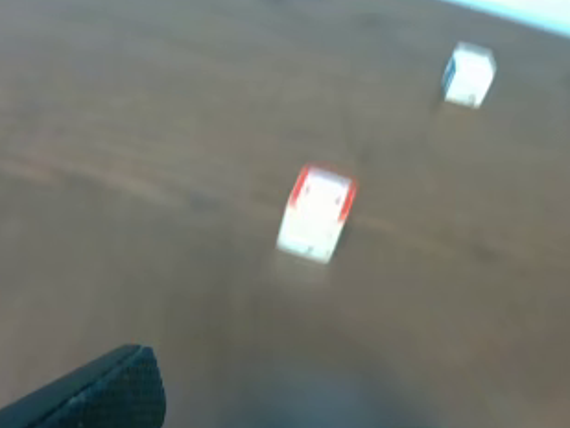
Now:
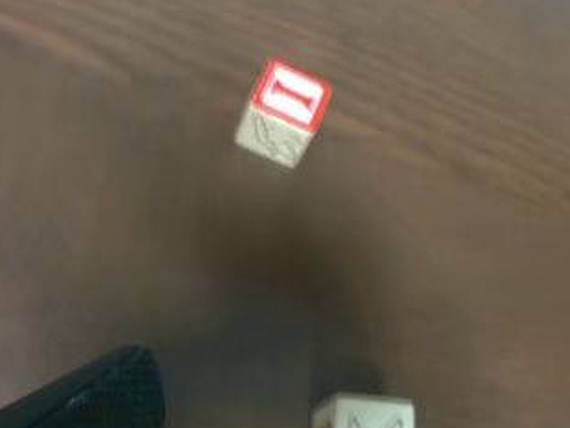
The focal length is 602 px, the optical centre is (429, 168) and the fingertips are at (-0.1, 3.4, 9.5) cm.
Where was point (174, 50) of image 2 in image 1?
[221, 178]
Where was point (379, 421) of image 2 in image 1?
out of view
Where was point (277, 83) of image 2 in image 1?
[308, 188]
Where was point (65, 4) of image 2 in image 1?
[132, 152]
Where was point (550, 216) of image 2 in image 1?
out of view
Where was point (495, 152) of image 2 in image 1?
[509, 234]
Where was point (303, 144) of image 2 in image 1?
[334, 240]
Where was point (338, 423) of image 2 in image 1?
out of view
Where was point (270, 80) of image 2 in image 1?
[302, 186]
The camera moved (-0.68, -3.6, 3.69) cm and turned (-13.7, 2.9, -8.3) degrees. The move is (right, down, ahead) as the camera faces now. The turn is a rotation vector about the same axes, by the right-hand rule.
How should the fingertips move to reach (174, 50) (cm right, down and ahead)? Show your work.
In image 1: (221, 178)
Lens distortion: small
With the camera's turn undone = (221, 178) rotated by (13.7, -2.9, 8.3) degrees = (191, -3)
Disparity in y = -3 - 50 = -53 px
Pixels from centre = -3 - 168 = -171 px
Depth = (focal length × move down - pixels from centre × move ahead) / disparity = (602 × (-3.6) - (-171) × 3.69) / (-53) = (-2167.2 - (-630.99)) / (-53) = -1536.21 / (-53) = 29.0 cm
Right of the camera ≈ -12.5 cm
Down from the camera ≈ -5.7 cm
From the fingertips = (right, down, depth) - fingertips = (-12.5, -5.7, 29.0) - (-0.1, 3.4, 9.5) = (-12.4, -9.1, 19.5) cm
Between the fingers? no
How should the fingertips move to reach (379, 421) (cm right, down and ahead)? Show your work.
In image 1: out of view, so can't triangulate
Estimated depth ≈ 21.0 cm
Right of the camera = (x - centre x) × depth / focal length = (379 - 429) × 21.0 / 602 = -1.7 cm
Down from the camera = (y - centre y) × depth / focal length = (421 - 168) × 21.0 / 602 = 8.8 cm
From the fingertips = (right, down, depth) - fingertips = (-1.7, 8.8, 21.0) - (-0.1, 3.4, 9.5) = (-1.6, 5.4, 11.5) cm
Between the fingers? no
